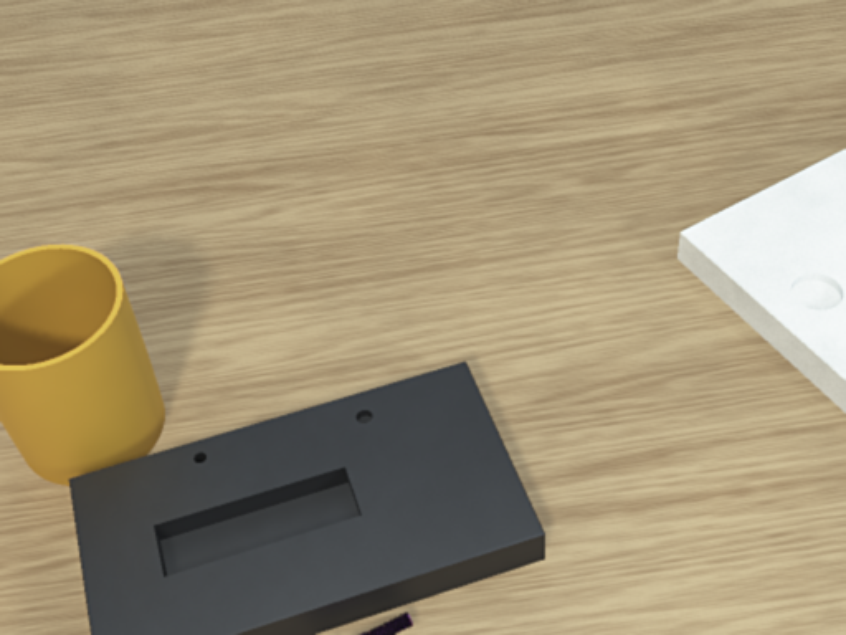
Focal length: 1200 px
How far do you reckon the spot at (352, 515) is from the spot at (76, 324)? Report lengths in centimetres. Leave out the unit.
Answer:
12.0
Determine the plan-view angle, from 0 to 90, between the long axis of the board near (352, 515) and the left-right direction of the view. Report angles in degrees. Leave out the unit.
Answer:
18
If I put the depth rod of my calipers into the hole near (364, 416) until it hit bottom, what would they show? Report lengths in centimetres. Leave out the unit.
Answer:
0.3
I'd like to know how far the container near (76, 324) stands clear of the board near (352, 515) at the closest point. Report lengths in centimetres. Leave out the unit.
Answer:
0.5
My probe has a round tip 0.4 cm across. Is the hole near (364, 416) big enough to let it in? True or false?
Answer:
true
